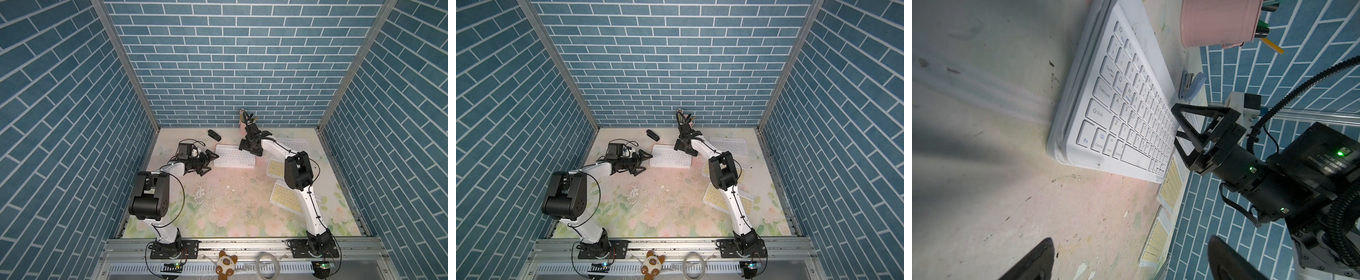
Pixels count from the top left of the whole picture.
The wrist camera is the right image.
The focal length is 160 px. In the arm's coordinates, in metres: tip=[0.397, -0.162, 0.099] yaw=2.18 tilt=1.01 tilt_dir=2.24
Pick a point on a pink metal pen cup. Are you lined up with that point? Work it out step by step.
Pink metal pen cup: pixel (1216, 21)
Going straight down, the gripper lands at: (1050, 188)
Gap right in the image ≈ 0.281 m
Gap up in the image ≈ 0.156 m
Image right, in the arm's axes = (cos(yaw), sin(yaw)) = (cos(2.18), sin(2.18)) = (-0.572, 0.820)
Image up, in the arm's axes = (-sin(yaw), cos(yaw)) = (-0.820, -0.572)
Move = gap right × image right + gap up × image up = 0.281 × (-0.572, 0.820) + 0.156 × (-0.820, -0.572) = (-0.289, 0.141) m
Goal = tip + move = (0.397, -0.162) + (-0.289, 0.141) = (0.108, -0.021) m
Length of the move = √((-0.289)² + 0.141²) = 0.322 m
Lined up (within 0.02 m)? 0.322 ≥ 0.02, so no
